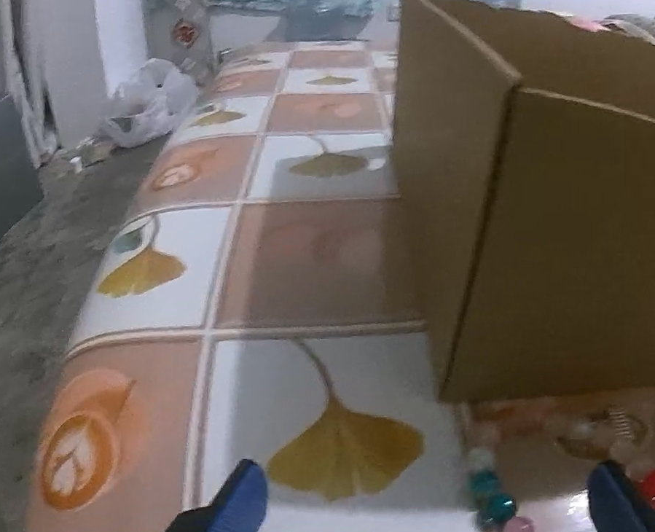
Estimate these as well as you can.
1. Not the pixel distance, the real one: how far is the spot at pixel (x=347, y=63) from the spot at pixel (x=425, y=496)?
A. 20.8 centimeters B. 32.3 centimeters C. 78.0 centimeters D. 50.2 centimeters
D
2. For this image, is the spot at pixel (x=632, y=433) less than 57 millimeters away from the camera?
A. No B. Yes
A
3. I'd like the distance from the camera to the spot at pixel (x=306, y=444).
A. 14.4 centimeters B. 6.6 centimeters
A
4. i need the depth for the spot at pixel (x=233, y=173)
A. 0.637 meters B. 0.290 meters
B
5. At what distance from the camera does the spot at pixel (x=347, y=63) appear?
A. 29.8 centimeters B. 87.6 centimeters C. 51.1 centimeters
C
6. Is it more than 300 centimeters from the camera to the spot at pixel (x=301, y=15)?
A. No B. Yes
A
